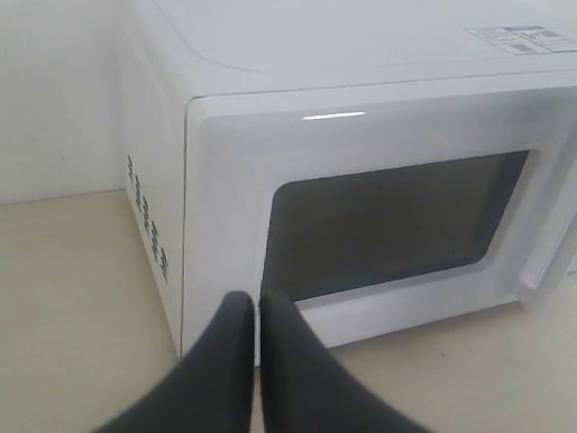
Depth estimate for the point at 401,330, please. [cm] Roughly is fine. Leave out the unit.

54

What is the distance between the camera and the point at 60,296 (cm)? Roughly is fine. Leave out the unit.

53

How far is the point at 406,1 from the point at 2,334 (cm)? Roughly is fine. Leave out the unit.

49

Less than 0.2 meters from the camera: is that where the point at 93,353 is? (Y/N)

N.

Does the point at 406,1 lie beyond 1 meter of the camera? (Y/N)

N.

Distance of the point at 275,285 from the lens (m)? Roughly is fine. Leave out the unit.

0.42

